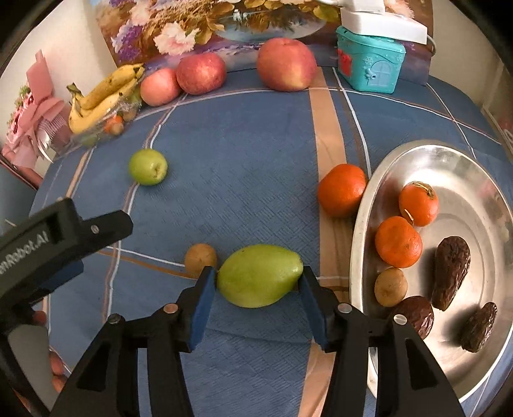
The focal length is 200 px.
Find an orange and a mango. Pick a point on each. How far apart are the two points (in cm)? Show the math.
Orange: at (398, 242), depth ≈ 9.5 cm
Mango: at (257, 275), depth ≈ 10.1 cm
Offset in the image plane ≈ 8.6 cm
Depth offset = 10.1 - 9.5 = 0.6 cm
Total distance = √(offset in the image plane² + depth offset²) = √(8.6² + 0.6²) = 8.6 cm
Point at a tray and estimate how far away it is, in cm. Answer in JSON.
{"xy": [416, 161], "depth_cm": 11.6}
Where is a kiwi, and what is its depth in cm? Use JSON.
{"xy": [391, 285], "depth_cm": 9.6}
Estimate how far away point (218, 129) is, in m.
0.194
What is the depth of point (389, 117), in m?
0.159
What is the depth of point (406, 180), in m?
0.121
